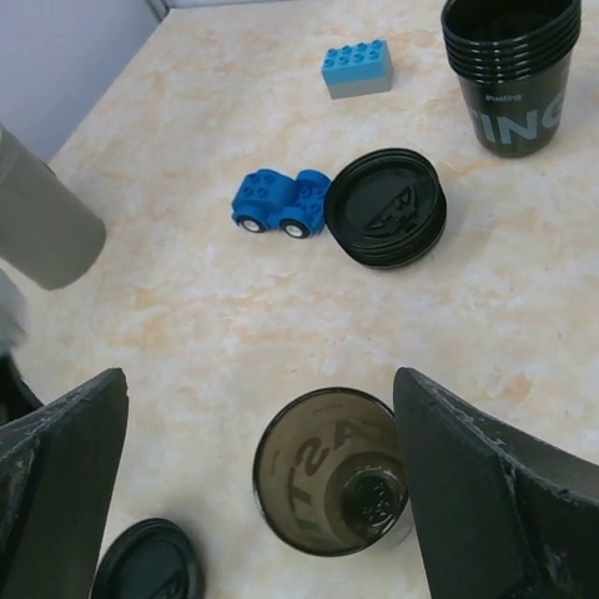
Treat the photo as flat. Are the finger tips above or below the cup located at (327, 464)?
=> above
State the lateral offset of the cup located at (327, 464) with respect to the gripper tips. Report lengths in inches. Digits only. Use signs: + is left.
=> -1.5
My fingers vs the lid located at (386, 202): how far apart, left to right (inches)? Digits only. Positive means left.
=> -3.7
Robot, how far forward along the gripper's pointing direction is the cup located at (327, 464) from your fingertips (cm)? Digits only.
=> 6.2
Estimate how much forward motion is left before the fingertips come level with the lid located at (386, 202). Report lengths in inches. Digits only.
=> 10.2
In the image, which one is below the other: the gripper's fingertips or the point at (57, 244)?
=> the gripper's fingertips
